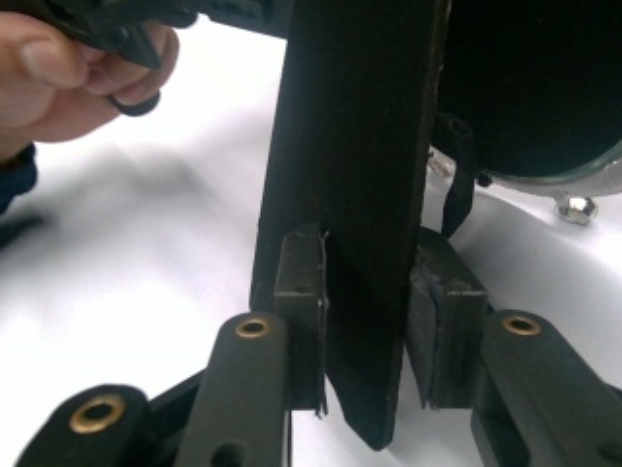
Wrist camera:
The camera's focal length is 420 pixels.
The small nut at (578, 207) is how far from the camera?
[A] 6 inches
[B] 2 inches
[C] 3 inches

[A]

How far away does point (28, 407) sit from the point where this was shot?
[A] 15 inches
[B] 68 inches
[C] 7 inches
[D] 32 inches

[C]

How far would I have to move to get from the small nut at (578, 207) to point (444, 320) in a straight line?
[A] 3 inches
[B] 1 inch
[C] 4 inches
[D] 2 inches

[C]

